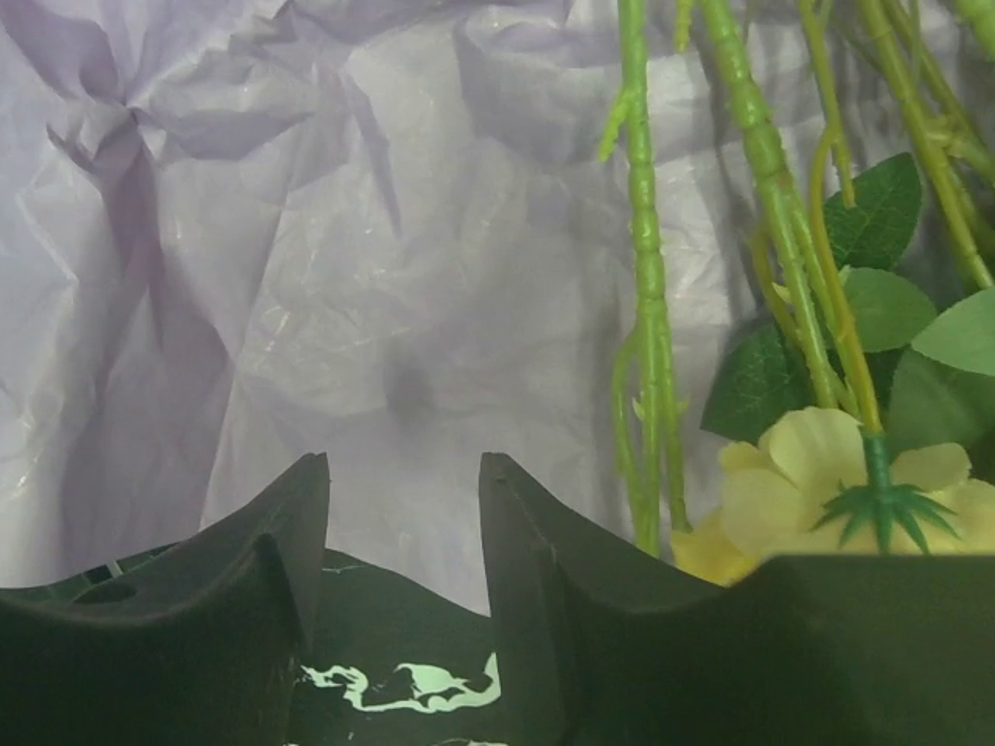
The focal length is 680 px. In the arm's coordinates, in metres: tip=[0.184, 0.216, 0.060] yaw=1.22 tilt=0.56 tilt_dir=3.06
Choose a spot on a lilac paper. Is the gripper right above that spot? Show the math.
Lilac paper: at (179, 241)
Spot straight below the gripper: (407, 391)
Offset right in the picture ≈ -0.060 m
Offset up in the picture ≈ 0.042 m
Picture right, in the arm's axes = (cos(yaw), sin(yaw)) = (cos(1.22), sin(1.22)) = (0.344, 0.939)
Picture up, in the arm's axes = (-sin(yaw), cos(yaw)) = (-0.939, 0.344)
Move = offset right * picture right + offset up * picture up = -0.060 * (0.344, 0.939) + 0.042 * (-0.939, 0.344) = (-0.060, -0.042) m
Goal = tip + move = (0.184, 0.216) + (-0.060, -0.042) = (0.124, 0.174) m
Distance to move = sqrt((-0.060)^2 + (-0.042)^2) = 0.073 m
Lined up (within 0.02 m)? 0.073 >= 0.02, so no
